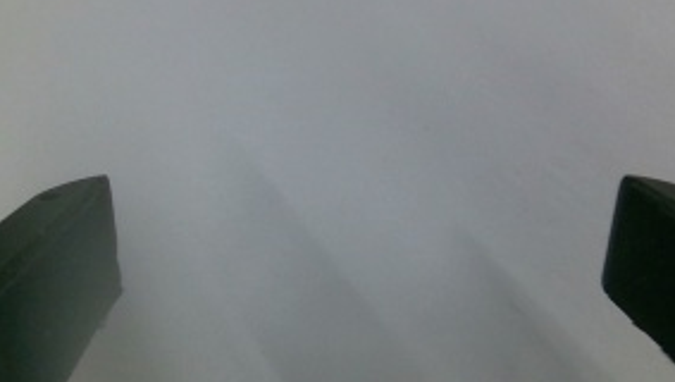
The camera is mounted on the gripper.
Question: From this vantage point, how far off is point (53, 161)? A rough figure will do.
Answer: about 146mm

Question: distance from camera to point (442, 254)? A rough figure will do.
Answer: about 133mm

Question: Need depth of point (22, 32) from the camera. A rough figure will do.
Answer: about 166mm

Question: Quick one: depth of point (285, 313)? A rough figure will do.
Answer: about 127mm

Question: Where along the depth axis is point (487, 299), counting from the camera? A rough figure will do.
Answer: about 128mm

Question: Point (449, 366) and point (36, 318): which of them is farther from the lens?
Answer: point (449, 366)

